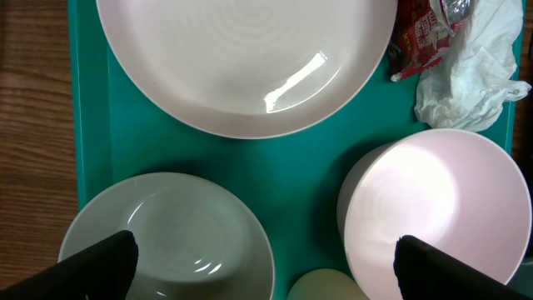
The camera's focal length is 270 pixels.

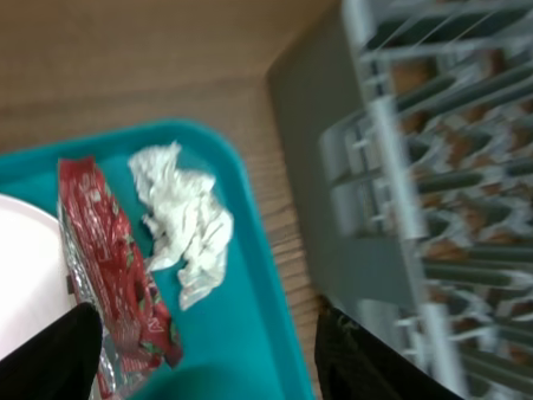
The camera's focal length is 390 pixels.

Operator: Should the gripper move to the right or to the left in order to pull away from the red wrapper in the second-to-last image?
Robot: left
